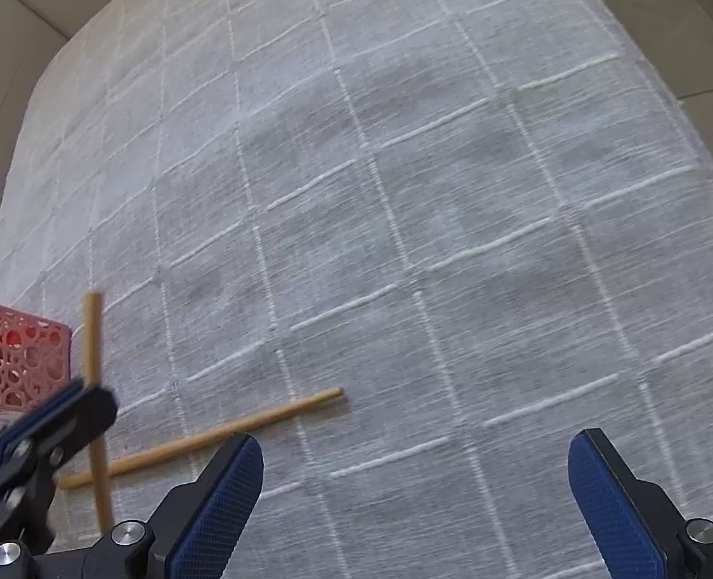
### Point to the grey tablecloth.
(417, 259)

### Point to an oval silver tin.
There isn't an oval silver tin in this view.

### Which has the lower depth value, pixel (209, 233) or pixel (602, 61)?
It looks like pixel (602, 61) is nearer.

